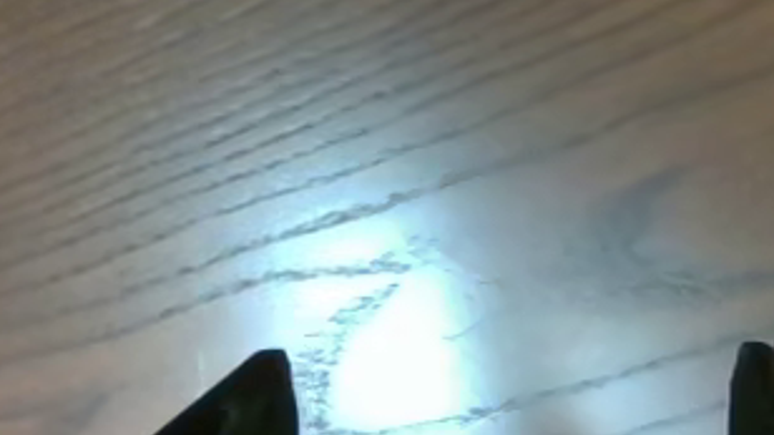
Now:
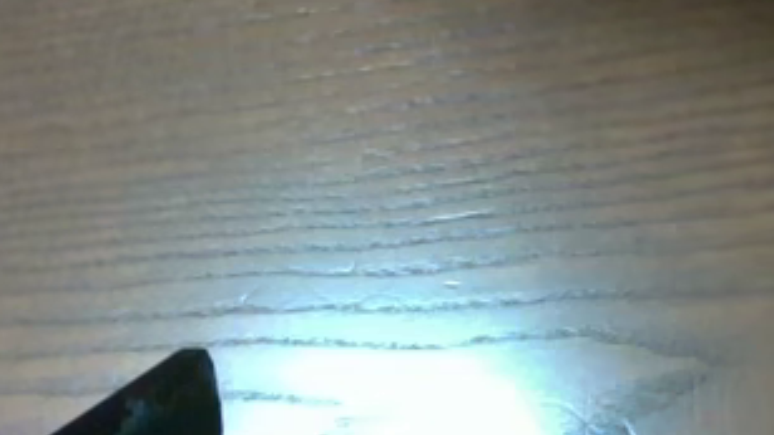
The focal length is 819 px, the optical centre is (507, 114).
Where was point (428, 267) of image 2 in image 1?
[90, 261]
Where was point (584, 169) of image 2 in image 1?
[207, 126]
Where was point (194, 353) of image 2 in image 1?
on the gripper
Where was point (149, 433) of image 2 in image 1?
on the gripper
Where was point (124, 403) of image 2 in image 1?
on the gripper
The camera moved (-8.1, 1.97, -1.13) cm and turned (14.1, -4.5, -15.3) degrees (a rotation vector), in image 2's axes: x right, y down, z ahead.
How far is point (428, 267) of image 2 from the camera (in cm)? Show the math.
Same point in image 1: (90, 261)
Lens distortion: small
With the camera's turn undone = (90, 261) rotated by (-14.1, 4.5, 15.3) degrees = (95, 357)
Shift in x = 95 - 428 = -333 px
Pixels from centre = 95 - 507 = -412 px
Depth = (focal length * move right - pixels from centre * move ahead) / shift = (819 * (-8.1) - (-412) * (-1.13)) / (-333) = (-6633.9 - 465.56) / (-333) = -7099.46 / (-333) = 21.3 cm
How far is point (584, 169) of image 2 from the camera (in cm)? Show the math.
Same point in image 1: (207, 126)
Lens distortion: small
With the camera's turn undone = (207, 126) rotated by (-14.1, 4.5, 15.3) degrees = (252, 255)
Shift in x = 252 - 584 = -332 px
Pixels from centre = 252 - 507 = -255 px
Depth = (focal length * move right - pixels from centre * move ahead) / shift = (819 * (-8.1) - (-255) * (-1.13)) / (-332) = (-6633.9 - 288.15) / (-332) = -6922.05 / (-332) = 20.8 cm
